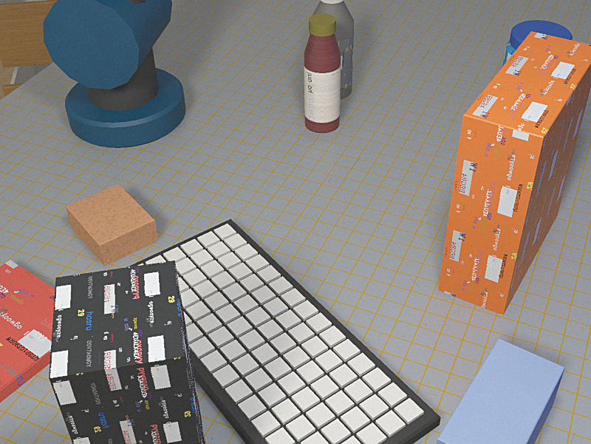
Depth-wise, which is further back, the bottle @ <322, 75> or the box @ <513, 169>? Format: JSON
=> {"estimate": "bottle"}
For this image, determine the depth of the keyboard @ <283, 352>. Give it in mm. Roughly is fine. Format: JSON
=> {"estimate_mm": 634}
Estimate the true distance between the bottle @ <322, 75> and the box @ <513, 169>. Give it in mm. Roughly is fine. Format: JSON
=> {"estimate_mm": 332}
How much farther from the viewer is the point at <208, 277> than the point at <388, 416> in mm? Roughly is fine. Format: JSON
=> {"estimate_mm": 124}
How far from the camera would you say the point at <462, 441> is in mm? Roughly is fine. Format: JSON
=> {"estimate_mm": 524}
